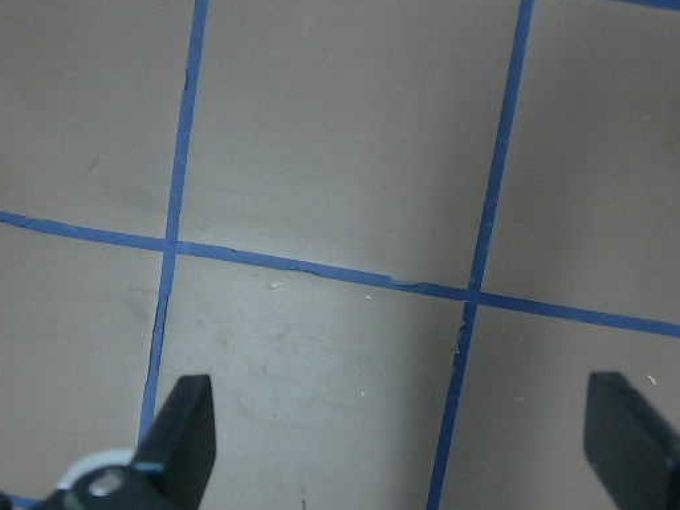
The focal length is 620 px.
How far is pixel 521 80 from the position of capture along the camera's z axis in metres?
0.454

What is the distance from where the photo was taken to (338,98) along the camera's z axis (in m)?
0.466

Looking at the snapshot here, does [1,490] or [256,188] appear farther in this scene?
[1,490]

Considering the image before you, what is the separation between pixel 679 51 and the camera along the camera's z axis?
44.3 cm

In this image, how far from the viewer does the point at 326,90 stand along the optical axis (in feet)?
1.527

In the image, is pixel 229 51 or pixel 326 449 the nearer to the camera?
pixel 229 51

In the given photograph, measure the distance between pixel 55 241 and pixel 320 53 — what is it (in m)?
0.256

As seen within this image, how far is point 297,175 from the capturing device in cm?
47.6

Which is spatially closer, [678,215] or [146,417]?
[678,215]

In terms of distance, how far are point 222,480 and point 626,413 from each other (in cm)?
44.8

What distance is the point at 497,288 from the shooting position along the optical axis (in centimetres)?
47.6

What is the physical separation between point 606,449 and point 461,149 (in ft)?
1.167

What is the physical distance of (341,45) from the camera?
1.510 feet

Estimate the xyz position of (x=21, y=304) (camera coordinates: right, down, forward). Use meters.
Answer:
(-0.256, 0.039, 0.506)

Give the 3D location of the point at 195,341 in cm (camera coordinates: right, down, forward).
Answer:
(-11.5, 6.9, 50.0)

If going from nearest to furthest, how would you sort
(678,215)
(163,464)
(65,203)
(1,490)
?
(163,464) → (678,215) → (65,203) → (1,490)

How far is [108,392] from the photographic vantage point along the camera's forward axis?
1.677ft

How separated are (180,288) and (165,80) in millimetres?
162

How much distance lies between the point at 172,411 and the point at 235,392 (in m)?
0.388

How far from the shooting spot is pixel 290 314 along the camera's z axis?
0.491 meters

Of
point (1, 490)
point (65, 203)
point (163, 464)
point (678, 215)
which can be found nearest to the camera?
point (163, 464)

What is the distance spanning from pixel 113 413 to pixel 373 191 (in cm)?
27.8

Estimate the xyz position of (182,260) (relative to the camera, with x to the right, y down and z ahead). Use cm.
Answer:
(-12.4, 0.4, 49.2)
